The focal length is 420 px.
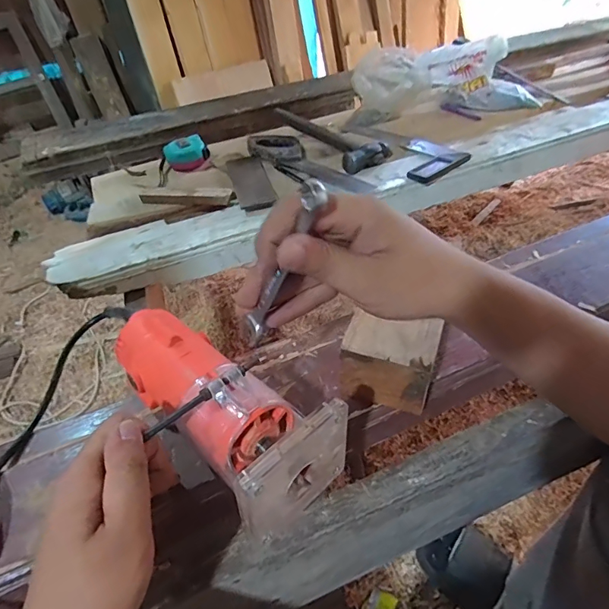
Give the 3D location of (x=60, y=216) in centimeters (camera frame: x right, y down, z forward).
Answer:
(-96.9, -35.1, 167.6)

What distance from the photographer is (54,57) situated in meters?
1.830

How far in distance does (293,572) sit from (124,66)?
1.990 meters

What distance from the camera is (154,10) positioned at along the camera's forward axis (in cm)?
154.4

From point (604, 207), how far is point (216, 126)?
3.585ft

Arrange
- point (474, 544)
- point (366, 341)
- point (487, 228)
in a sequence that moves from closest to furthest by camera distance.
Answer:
point (366, 341) < point (474, 544) < point (487, 228)

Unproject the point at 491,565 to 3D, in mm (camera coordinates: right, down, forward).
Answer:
(310, 432, 700)

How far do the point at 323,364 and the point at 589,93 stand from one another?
949mm

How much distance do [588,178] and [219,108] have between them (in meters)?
1.225

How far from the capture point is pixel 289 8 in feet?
5.574

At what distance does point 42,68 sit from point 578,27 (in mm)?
2029

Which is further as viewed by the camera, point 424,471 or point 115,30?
point 115,30

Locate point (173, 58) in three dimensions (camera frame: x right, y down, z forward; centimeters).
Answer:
(-50.0, -94.0, 161.2)

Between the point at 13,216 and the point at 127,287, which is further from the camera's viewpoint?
the point at 13,216

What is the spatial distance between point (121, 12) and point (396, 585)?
2074 mm

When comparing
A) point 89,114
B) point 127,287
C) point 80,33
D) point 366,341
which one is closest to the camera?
point 366,341

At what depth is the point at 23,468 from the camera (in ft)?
1.132

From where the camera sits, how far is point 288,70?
5.756 ft

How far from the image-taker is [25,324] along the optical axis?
1.311m

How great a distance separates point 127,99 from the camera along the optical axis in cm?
179.3

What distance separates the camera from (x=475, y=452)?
37.5cm

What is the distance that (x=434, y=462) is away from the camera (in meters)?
0.373

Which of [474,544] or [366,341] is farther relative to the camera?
[474,544]
